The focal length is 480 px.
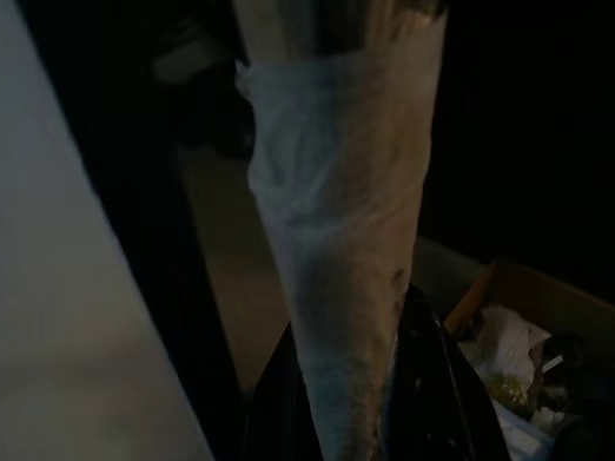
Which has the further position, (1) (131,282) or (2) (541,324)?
(2) (541,324)

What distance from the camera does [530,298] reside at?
807mm

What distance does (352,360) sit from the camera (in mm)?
61

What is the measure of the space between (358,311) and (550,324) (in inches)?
33.95

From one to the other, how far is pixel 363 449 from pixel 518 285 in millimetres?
830

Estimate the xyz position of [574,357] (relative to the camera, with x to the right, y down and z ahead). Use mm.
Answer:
(435, 207, 757)

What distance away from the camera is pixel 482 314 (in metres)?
0.794

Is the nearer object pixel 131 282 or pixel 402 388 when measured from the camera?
pixel 402 388

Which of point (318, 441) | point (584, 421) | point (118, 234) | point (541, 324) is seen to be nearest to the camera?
point (318, 441)

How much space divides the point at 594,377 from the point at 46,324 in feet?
2.597

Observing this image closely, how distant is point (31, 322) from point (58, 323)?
0.012 meters

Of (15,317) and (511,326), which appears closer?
(15,317)

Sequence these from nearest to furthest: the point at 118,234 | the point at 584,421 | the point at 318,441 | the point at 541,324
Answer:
the point at 318,441
the point at 118,234
the point at 584,421
the point at 541,324

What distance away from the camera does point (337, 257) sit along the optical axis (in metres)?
0.056

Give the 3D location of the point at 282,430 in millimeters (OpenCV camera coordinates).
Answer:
(-4, 28, 67)

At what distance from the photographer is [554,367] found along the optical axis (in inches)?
29.66

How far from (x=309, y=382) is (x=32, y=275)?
0.672ft

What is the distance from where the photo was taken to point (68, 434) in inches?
11.89

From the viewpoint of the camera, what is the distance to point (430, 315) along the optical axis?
81mm

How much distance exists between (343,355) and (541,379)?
79.8 centimetres

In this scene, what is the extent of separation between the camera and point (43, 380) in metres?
0.267

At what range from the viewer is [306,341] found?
0.061 metres

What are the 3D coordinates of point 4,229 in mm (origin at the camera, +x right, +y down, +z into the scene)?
(-126, 0, 207)
